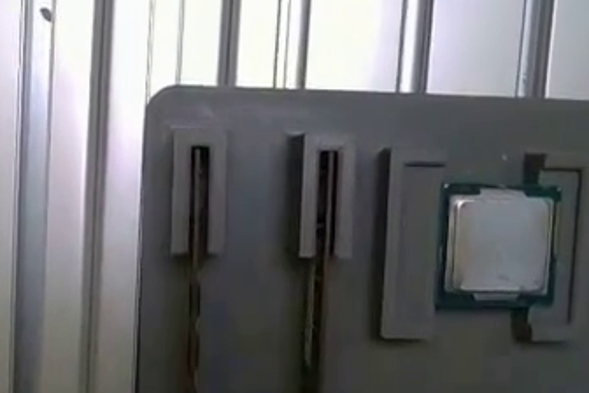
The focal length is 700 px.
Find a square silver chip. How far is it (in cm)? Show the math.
Position in the image: (500, 227)
Endpoints: (497, 298), (501, 187)
Apparent size = √((501 − 497)² + (298 − 187)²) = 111 px
Real size ≈ 3.3 cm
Distance = focal length × real size ÷ apparent size = 700 × 3.3 ÷ 111 = 20.8 cm
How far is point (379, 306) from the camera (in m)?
0.216
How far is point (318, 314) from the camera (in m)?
0.208
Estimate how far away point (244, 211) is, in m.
0.212
